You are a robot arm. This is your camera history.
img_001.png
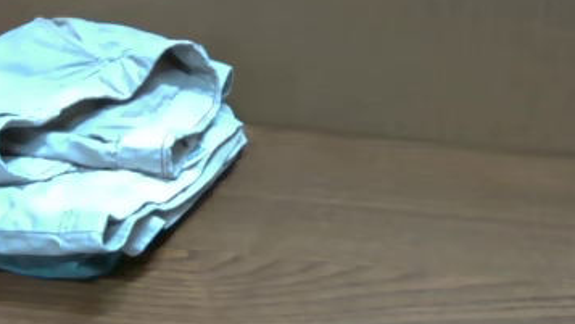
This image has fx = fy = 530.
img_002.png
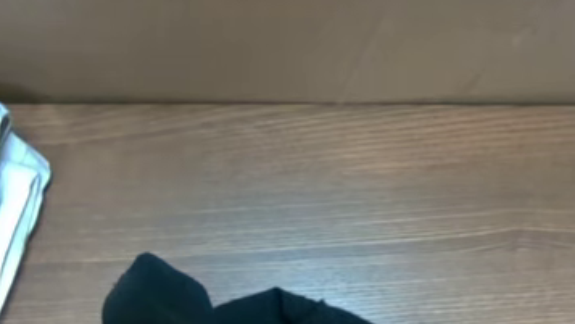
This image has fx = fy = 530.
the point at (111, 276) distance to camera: 18.3 inches
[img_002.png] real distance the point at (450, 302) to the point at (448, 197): 4.4 inches
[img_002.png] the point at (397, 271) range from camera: 19.7 inches
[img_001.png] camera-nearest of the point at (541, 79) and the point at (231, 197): the point at (231, 197)
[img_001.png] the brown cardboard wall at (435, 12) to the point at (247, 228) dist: 11.9 inches
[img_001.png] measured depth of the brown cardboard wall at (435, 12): 21.6 inches
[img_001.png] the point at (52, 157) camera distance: 15.5 inches
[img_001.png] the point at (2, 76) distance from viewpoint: 18.0 inches
